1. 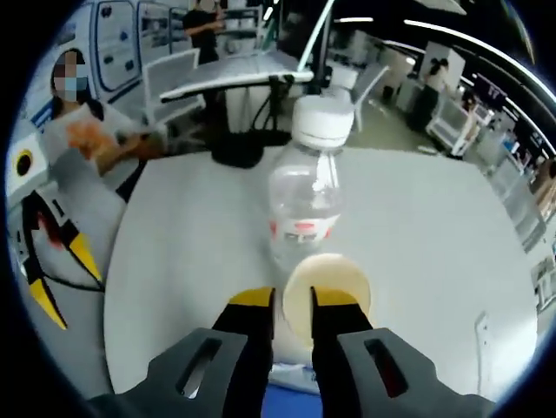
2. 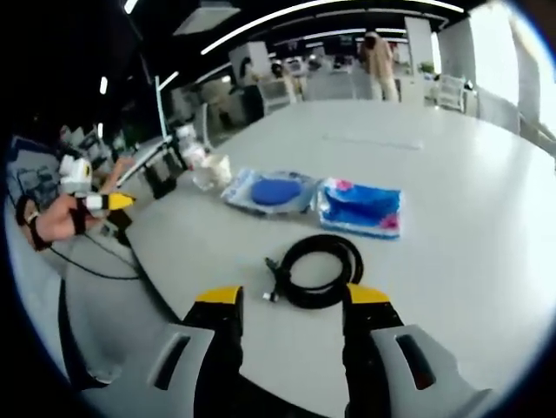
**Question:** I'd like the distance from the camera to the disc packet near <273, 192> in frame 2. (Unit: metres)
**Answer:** 0.360 m

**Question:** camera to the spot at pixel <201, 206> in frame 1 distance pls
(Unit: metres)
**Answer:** 0.250 m

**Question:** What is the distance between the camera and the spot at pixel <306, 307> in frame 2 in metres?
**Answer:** 0.187 m

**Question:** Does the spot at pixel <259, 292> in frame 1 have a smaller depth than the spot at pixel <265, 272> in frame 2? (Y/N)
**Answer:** Y

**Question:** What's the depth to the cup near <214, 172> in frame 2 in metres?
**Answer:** 0.376 m

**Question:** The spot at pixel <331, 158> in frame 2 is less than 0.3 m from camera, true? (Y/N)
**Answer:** N

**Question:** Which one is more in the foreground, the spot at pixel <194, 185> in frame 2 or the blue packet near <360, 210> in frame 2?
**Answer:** The blue packet near <360, 210> in frame 2

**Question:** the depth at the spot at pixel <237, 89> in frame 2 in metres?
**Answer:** 3.317 m

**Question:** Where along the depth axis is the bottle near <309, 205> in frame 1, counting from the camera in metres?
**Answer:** 0.116 m

